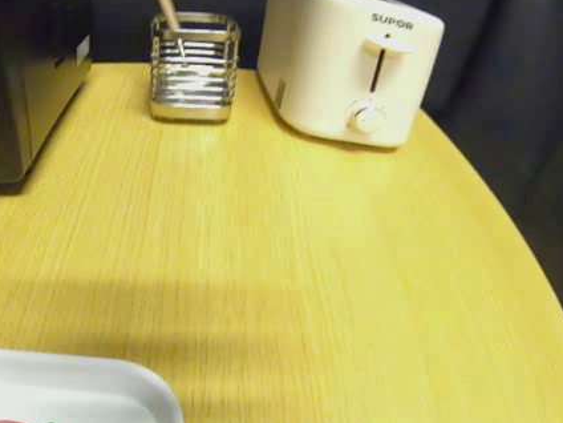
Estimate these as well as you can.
> Please report the distance between the lens and the point at <442, 291>. (Unit: mm) Number only.
282
> Given the point at <76, 201> and the point at <77, 29>, return the one closer to the camera.
point at <76, 201>
> distance from the point at <239, 414> to the point at <442, 291>? (Unit: mm) Number only.
173
> How far does the point at <41, 317> lie from the point of view of this shot? (Unit: mm) Number only.
195
